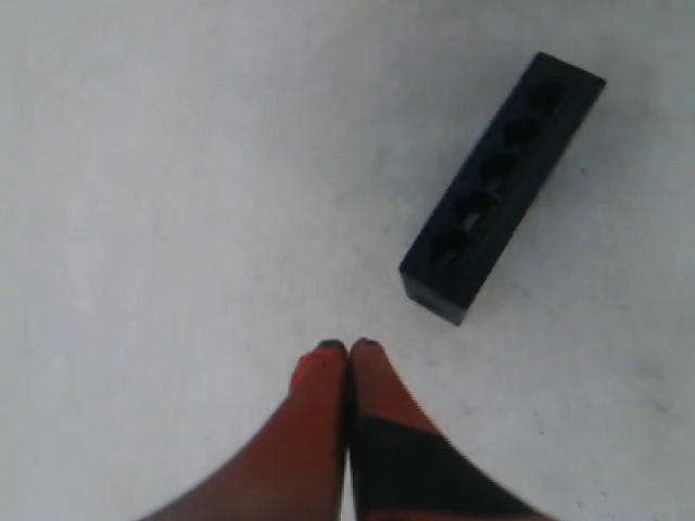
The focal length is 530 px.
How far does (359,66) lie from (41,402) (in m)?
0.191

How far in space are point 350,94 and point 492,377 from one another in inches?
5.05

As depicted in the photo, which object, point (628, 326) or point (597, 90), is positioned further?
point (628, 326)

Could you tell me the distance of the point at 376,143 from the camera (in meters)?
0.223

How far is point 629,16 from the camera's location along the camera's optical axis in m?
0.221

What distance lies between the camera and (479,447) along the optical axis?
18.6 cm

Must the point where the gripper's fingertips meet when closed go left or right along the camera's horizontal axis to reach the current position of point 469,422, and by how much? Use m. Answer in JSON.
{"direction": "right", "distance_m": 0.042}

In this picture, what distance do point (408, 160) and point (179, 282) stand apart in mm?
107

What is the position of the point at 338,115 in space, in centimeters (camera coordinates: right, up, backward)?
(-0.3, 5.2, -22.9)

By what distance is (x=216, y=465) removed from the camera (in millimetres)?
199

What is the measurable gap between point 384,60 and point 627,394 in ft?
0.524

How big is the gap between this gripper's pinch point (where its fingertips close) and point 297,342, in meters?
0.089

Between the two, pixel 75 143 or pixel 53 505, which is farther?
pixel 75 143

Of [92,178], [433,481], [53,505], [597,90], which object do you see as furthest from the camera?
[92,178]

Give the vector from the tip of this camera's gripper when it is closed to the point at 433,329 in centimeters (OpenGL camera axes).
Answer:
(3.1, -0.3, -7.9)

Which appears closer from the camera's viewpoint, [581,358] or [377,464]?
[377,464]

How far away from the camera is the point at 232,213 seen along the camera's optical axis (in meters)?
0.225

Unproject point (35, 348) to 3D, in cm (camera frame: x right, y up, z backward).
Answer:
(-12.8, -4.7, -22.3)

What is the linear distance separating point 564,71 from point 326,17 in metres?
0.119

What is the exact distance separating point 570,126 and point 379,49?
0.335 feet

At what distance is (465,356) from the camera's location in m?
0.195

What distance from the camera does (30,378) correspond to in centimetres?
22.0

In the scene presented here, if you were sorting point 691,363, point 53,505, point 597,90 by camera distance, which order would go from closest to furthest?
point 597,90, point 691,363, point 53,505

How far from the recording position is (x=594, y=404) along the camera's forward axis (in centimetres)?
18.4

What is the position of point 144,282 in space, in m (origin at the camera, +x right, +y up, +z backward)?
(-0.083, -0.019, -0.223)

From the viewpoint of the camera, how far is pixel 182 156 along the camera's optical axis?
0.236 m

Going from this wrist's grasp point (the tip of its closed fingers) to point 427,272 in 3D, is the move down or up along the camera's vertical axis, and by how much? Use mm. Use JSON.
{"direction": "up", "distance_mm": 20}
